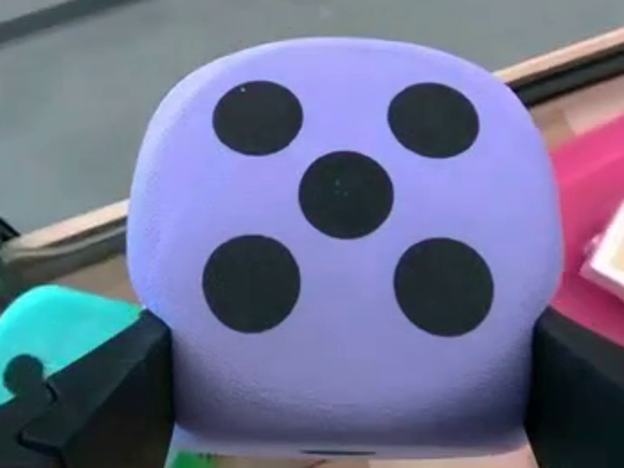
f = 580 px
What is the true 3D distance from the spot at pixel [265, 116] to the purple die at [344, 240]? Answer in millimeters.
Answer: It comes to 28mm.
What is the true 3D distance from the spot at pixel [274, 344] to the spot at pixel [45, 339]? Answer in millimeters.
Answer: It comes to 186mm.
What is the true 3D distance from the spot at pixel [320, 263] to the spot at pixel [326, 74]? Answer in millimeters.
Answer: It comes to 37mm.
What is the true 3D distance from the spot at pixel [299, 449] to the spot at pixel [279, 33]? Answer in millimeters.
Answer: It comes to 1584mm.
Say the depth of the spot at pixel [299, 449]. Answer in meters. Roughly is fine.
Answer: 0.10m, roughly.
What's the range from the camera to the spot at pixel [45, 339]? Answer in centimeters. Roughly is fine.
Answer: The spot at pixel [45, 339] sits about 24cm away.
